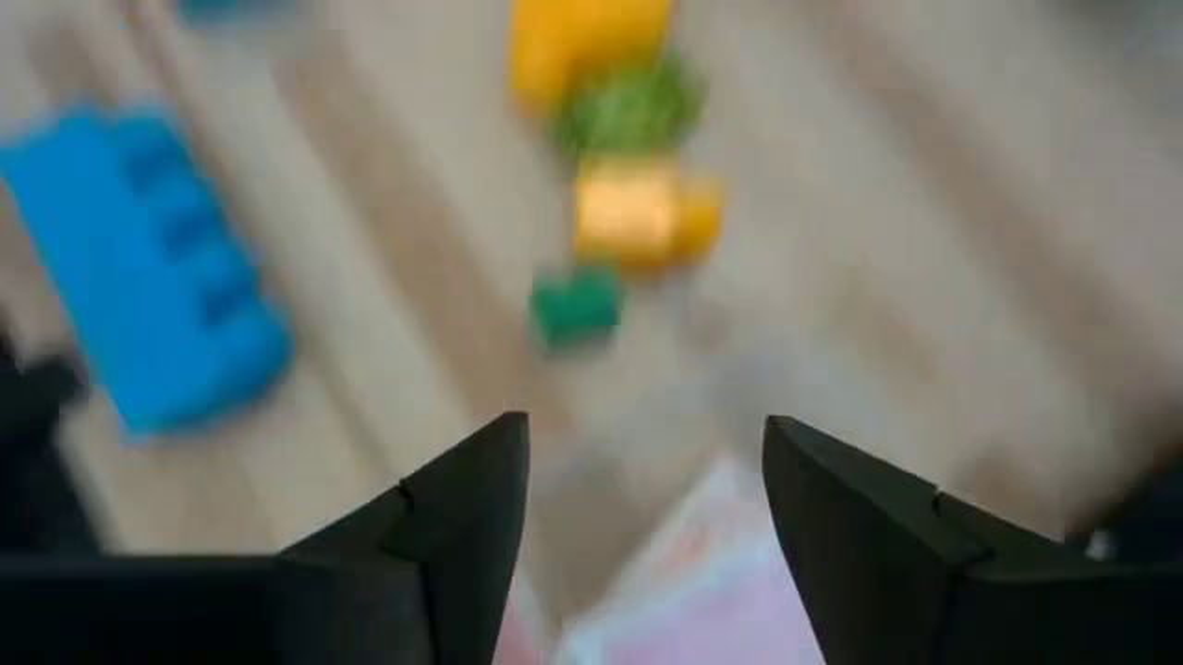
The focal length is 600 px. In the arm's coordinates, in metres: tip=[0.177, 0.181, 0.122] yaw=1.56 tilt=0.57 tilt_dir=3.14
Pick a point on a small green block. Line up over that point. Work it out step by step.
Small green block: at (573, 298)
Where the gripper would land: (619, 449)
Error right in the image ≈ -0.018 m
Error up in the image ≈ 0.054 m
Image right, in the arm's axes = (cos(yaw), sin(yaw)) = (cos(1.56), sin(1.56)) = (0.011, 1.000)
Image up, in the arm's axes = (-sin(yaw), cos(yaw)) = (-1.000, 0.011)
Move = error right * image right + error up * image up = -0.018 * (0.011, 1.000) + 0.054 * (-1.000, 0.011) = (-0.054, -0.017) m
New position = tip + move = (0.177, 0.181) + (-0.054, -0.017) = (0.123, 0.164) m
Length of the move = sqrt((-0.054)^2 + (-0.017)^2) = 0.057 m
Lined up already (within 0.02 m)? 0.057 >= 0.02, so no
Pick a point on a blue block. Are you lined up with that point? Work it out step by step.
Blue block: at (178, 326)
Where the gripper would land: (619, 449)
Error right in the image ≈ -0.159 m
Error up in the image ≈ 0.042 m
Image right, in the arm's axes = (cos(yaw), sin(yaw)) = (cos(1.56), sin(1.56)) = (0.011, 1.000)
Image up, in the arm's axes = (-sin(yaw), cos(yaw)) = (-1.000, 0.011)
Move = error right * image right + error up * image up = -0.159 * (0.011, 1.000) + 0.042 * (-1.000, 0.011) = (-0.044, -0.159) m
New position = tip + move = (0.177, 0.181) + (-0.044, -0.159) = (0.133, 0.022) m
Length of the move = sqrt((-0.044)^2 + (-0.159)^2) = 0.165 m
Lined up (within 0.02 m)? 0.165 >= 0.02, so no
